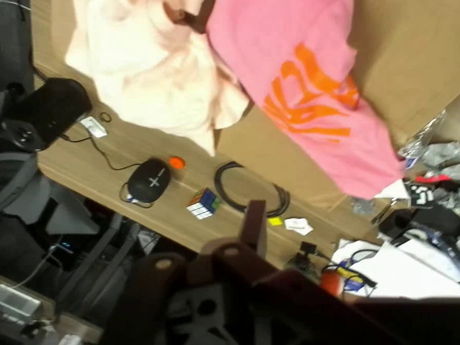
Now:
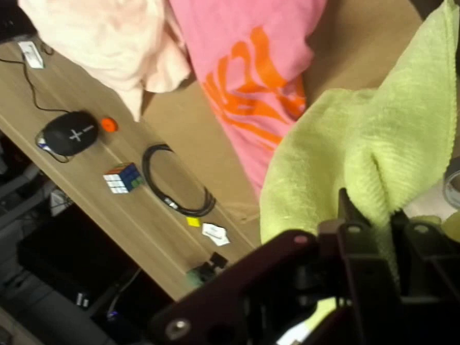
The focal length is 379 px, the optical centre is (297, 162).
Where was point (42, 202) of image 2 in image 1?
[134, 245]
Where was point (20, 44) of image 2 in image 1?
[82, 122]
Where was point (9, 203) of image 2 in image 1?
[108, 255]
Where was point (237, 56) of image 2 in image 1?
[288, 75]
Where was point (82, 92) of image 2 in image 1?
[146, 143]
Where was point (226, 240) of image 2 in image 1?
[309, 228]
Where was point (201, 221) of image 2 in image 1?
[282, 218]
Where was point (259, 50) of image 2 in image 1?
[307, 64]
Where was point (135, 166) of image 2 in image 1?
[209, 189]
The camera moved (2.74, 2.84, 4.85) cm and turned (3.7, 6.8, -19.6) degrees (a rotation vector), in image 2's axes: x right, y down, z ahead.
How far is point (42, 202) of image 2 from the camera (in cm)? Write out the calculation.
Match in image 1: (134, 245)
Lens distortion: small
Corrected for the turn = (134, 245) rotated by (-3.7, -6.8, 19.6) degrees = (51, 204)
Shift in x = 51 - 42 = 9 px, too small to triangulate
Depth ≈ 277.0 cm
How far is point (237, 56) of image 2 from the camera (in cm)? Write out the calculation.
Match in image 1: (288, 75)
Lens distortion: small
Corrected for the turn = (288, 75) rotated by (-3.7, -6.8, 19.6) degrees = (269, 94)
Shift in y = 94 - 56 = 38 px
Pixels from centre = 94 - 162 = -68 px
Depth = (focal length · move down - pixels from centre · move ahead) / shift = (379 · 2.84 - (-68) · 4.85) / 38 = (1076.36 - (-329.8)) / 38 = 1406.16 / 38 = 37.0 cm
